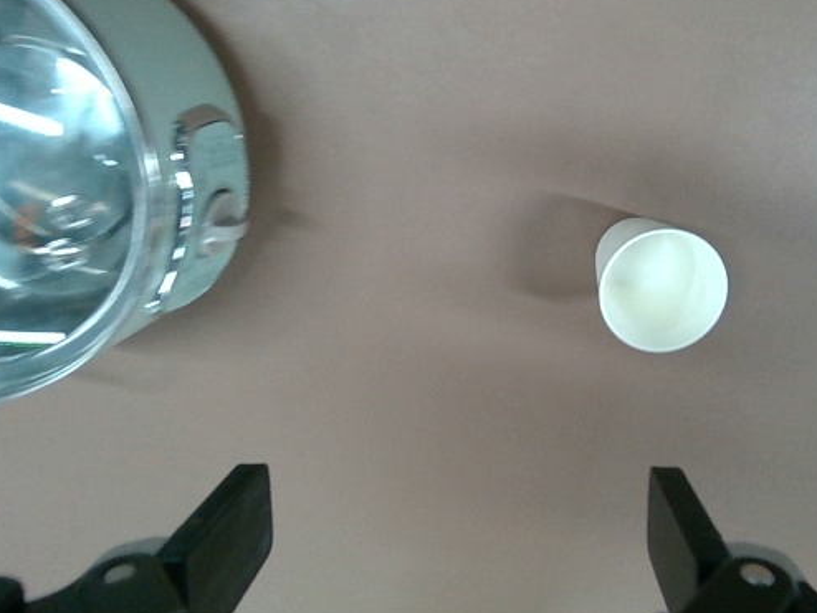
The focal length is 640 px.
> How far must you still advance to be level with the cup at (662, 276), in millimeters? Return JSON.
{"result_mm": 245}
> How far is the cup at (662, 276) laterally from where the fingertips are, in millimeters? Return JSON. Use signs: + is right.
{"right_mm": 113}
